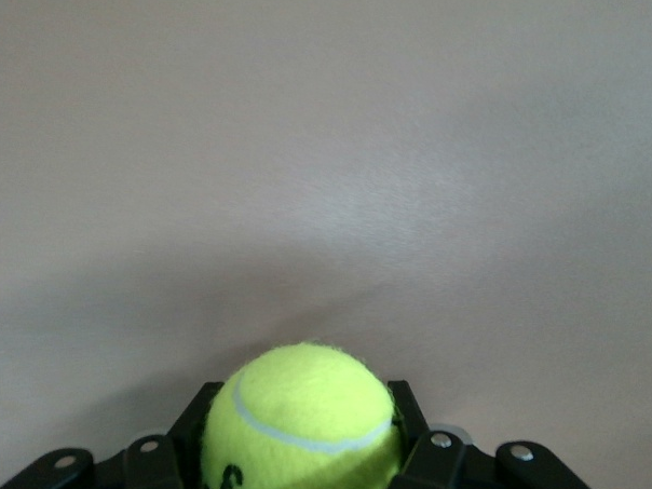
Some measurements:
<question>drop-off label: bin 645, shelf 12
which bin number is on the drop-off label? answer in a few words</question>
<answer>bin 645</answer>
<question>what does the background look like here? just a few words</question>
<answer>plain greyish surface</answer>
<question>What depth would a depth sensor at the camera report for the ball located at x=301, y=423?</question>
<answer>approx. 0.115 meters</answer>
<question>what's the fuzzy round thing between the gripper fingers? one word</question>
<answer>ball</answer>
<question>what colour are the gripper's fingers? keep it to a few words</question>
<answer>black</answer>
